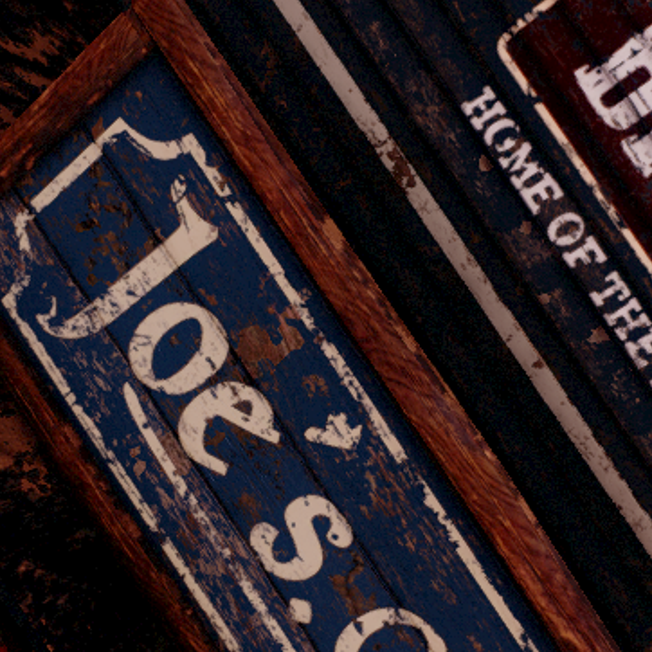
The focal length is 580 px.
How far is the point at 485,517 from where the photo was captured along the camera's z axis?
3.85 feet

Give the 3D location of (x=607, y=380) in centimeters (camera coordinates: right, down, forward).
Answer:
(145, 30, 300)

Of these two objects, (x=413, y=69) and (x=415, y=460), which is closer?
(x=415, y=460)

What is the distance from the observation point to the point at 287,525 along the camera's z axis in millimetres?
1287

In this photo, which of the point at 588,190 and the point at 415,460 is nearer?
the point at 415,460

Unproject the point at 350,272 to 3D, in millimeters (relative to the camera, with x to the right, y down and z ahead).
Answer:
(49, -103, 1248)

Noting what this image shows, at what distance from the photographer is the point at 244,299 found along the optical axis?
4.33 ft

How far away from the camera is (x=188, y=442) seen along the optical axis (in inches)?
52.8

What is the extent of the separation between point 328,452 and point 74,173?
888 mm

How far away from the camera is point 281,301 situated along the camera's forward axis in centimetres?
130

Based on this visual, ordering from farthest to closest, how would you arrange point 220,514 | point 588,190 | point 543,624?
point 588,190, point 220,514, point 543,624

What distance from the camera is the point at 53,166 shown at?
1425mm

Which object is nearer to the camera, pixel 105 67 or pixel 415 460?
pixel 415 460

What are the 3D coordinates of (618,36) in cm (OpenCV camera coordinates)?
(140, -135, 306)

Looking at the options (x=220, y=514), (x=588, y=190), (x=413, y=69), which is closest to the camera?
(x=220, y=514)

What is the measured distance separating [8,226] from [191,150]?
51cm

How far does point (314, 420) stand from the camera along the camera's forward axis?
4.20 ft

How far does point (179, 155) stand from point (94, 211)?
25 cm

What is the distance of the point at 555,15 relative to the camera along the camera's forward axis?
3130 mm

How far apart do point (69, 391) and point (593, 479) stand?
2673mm

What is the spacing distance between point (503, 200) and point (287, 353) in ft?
7.27

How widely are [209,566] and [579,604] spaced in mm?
829

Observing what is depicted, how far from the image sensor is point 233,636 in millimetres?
1308
